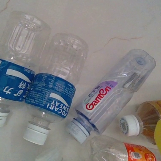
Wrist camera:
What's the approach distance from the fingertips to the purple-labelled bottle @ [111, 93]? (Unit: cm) 13.2 cm
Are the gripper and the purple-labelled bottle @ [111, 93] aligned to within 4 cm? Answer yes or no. No
